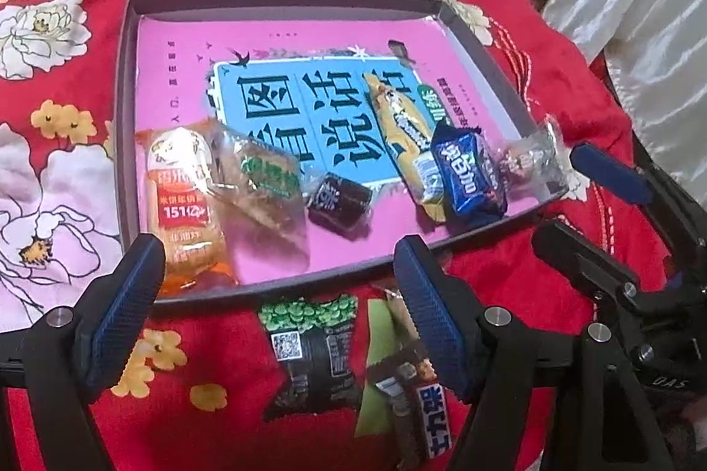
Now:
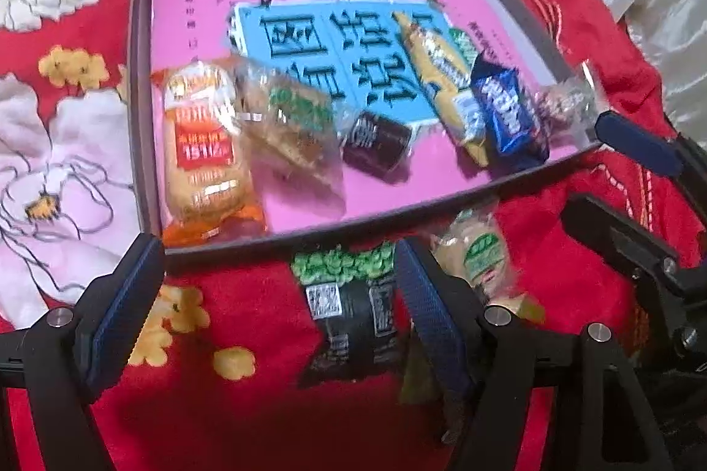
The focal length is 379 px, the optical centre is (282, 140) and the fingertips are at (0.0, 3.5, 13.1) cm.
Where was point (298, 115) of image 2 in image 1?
[267, 182]
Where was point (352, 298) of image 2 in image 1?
[311, 344]
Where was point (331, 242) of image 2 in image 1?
[295, 294]
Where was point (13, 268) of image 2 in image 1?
[11, 308]
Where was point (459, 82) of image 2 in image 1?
[421, 144]
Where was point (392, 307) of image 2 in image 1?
[347, 351]
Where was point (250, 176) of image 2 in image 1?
[222, 236]
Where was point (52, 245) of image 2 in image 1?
[46, 289]
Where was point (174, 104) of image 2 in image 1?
[156, 166]
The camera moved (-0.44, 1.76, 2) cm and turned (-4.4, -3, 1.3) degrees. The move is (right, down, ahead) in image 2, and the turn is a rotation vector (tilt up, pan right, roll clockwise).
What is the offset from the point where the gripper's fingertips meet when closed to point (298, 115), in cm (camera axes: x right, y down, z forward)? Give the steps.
In image 1: (267, 182)
Lens distortion: small
With the camera's turn undone = (267, 182) rotated by (4.4, 3, -1.3) degrees = (288, 153)
Parallax in y = 153 - 115 = 38 px
Pixels from centre = 153 - 140 = 13 px
Depth = (focal length · move down - pixels from centre · move ahead) / parallax = (379 · 1.76 - 13 · 2) / 38 = (667.04 - 26) / 38 = 641.04 / 38 = 16.9 cm
Right of the camera = (x - centre x) · depth / focal length = (298 - 282) · 16.9 / 379 = 0.7 cm
Down from the camera = (y - centre y) · depth / focal length = (115 - 140) · 16.9 / 379 = -1.1 cm
Offset = (right, down, depth) - fingertips = (0.7, -1.1, 16.9) - (0.0, 3.5, 13.1) = (0.7, -4.6, 3.8) cm
If I closed now, would that point be between the fingertips? no
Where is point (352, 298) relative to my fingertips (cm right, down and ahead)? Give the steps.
In image 1: (311, 344)
Lens distortion: large, but it mostly cancels out here
With the camera's turn undone = (311, 344) rotated by (4.4, 3, -1.3) degrees = (334, 308)
Parallax in x = 334 - 352 = -18 px
Pixels from centre = 334 - 282 = 52 px
Depth = (focal length · move right - pixels from centre · move ahead) / parallax = (379 · (-0.44) - 52 · 2) / (-18) = (-166.76 - 104) / (-18) = -270.76 / (-18) = 15.0 cm
Right of the camera ≈ 3.0 cm
Down from the camera ≈ 6.8 cm
Offset = (right, down, depth) - fingertips = (3.0, 6.8, 15.0) - (0.0, 3.5, 13.1) = (3.0, 3.3, 1.9) cm
If I closed now, would that point be between the fingertips? no
